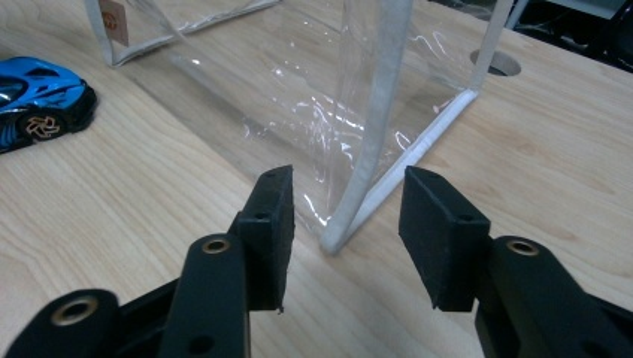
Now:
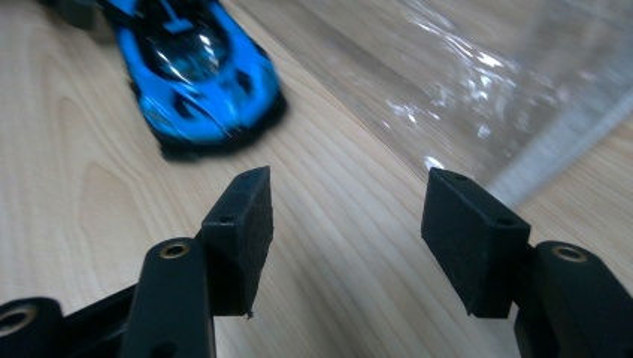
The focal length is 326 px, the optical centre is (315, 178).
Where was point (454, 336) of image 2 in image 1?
[314, 332]
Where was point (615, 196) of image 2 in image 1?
hidden
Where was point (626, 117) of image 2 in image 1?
[431, 146]
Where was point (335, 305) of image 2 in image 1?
hidden
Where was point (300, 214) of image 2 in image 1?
hidden
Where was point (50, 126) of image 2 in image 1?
out of view
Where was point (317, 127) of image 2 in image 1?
[203, 185]
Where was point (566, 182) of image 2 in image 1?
[392, 201]
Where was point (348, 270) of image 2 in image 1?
hidden
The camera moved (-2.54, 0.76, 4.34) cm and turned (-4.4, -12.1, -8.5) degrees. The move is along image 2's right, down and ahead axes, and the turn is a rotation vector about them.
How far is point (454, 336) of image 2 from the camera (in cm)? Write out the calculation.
Match in image 1: (314, 332)
Lens distortion: small
Without the rotation = (314, 332) rotated by (4.4, 12.1, 8.5) degrees = (362, 308)
Disparity in x = 362 − 454 = -92 px
Pixels from centre = 362 − 315 = 47 px
Depth = (focal length × move right − pixels from centre × move ahead) / disparity = (326 × (-2.54) − 47 × 4.34) / (-92) = (-828.04 − 203.98) / (-92) = -1032.02 / (-92) = 11.2 cm
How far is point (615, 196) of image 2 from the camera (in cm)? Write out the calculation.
Match in image 1: hidden, so can't triangulate
Depth ≈ 14.1 cm
